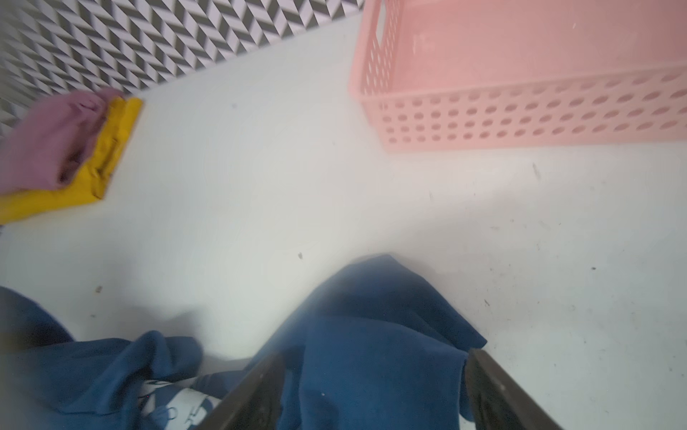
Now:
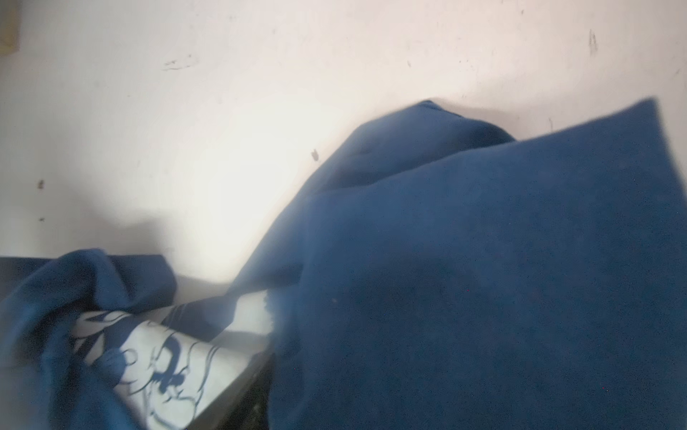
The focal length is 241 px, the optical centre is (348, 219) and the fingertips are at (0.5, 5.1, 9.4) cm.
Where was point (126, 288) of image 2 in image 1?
[171, 360]
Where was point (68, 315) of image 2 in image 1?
[137, 379]
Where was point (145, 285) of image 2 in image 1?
[182, 359]
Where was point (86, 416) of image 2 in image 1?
out of view
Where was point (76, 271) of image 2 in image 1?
[147, 347]
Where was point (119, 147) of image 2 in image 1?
[165, 261]
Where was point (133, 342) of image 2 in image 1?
[175, 402]
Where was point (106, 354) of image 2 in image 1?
[156, 409]
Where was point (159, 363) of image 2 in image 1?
[196, 418]
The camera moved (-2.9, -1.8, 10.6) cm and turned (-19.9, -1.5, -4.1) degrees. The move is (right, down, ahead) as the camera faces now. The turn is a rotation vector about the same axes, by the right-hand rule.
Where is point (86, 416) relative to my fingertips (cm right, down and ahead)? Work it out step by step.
Match in image 1: out of view, so can't triangulate
Depth by eye: about 12.3 cm
Right of the camera: about -13.5 cm
Down from the camera: about 9.3 cm
From the fingertips = (right, down, depth) - fingertips = (-13.5, 9.3, 12.3) - (0.5, 5.1, 9.4) = (-14.0, 4.2, 2.9) cm
Between the fingers? no
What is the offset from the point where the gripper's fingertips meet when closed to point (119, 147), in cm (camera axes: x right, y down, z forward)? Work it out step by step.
Match in image 1: (165, 261)
Lens distortion: small
With the camera's turn undone = (165, 261) rotated by (19.9, 1.5, 4.1) degrees = (174, 164)
Parallax in x = 174 - 119 = 55 px
Pixels from centre = 174 - 348 = -174 px
Depth = (focal length * move right - pixels from centre * move ahead) / parallax = (241 * (-2.9) - (-174) * 10.6) / 55 = (-698.9 - (-1844.4)) / 55 = 1145.5 / 55 = 20.8 cm
Right of the camera: about -19.9 cm
Down from the camera: about -5.8 cm
From the fingertips = (right, down, depth) - fingertips = (-19.9, -5.8, 20.8) - (0.5, 5.1, 9.4) = (-20.4, -10.9, 11.4) cm
Between the fingers? no
